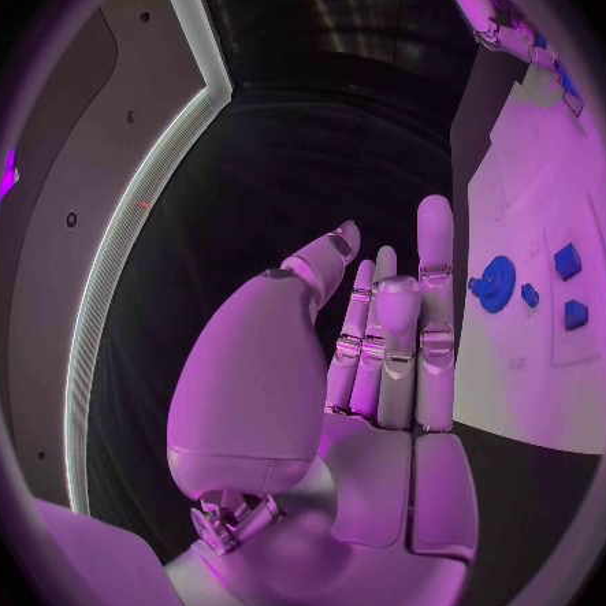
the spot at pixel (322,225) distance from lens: 26 in
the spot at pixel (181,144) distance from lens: 39 in
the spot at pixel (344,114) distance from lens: 32 in
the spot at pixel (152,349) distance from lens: 27 in
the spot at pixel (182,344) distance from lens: 26 in
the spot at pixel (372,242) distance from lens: 24 in
